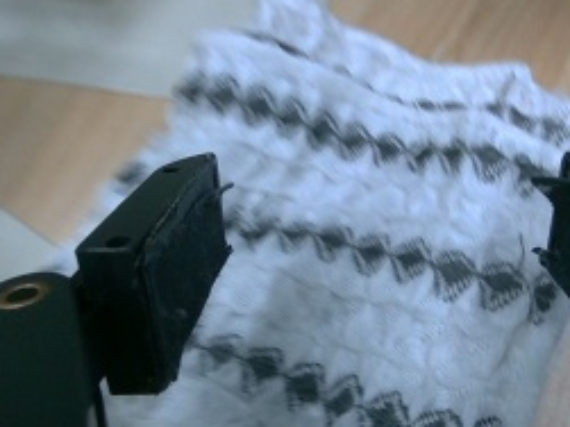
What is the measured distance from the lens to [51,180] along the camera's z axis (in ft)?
0.556

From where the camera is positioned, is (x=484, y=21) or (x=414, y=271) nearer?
(x=414, y=271)

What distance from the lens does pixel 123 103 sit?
0.181 meters

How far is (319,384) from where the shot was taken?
0.431 feet

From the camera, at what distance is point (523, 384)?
124mm

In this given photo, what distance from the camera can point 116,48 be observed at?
7.60 inches

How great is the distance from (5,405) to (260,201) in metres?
0.106

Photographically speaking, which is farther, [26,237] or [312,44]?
[312,44]

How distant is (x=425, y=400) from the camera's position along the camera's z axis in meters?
0.126

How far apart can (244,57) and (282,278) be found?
0.285 ft

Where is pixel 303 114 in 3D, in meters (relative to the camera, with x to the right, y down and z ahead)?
(0.007, -0.034, 0.171)

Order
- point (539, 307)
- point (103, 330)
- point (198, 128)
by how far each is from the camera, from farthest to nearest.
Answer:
point (198, 128)
point (539, 307)
point (103, 330)

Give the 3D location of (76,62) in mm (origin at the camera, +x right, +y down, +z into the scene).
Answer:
(-76, -56, 192)

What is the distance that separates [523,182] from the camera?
0.148 m

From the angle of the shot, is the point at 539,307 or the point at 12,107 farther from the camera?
the point at 12,107

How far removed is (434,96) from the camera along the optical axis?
16.7 centimetres

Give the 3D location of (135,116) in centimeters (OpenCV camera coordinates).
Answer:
(-5.1, -3.3, 17.8)

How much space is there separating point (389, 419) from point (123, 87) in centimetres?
14.2

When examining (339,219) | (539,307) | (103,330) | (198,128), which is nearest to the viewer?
(103,330)

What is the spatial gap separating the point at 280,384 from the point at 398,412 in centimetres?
3.2

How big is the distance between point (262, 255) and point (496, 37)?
0.121 m

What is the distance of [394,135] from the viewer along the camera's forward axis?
0.163 metres

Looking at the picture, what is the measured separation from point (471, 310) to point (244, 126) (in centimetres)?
9.5
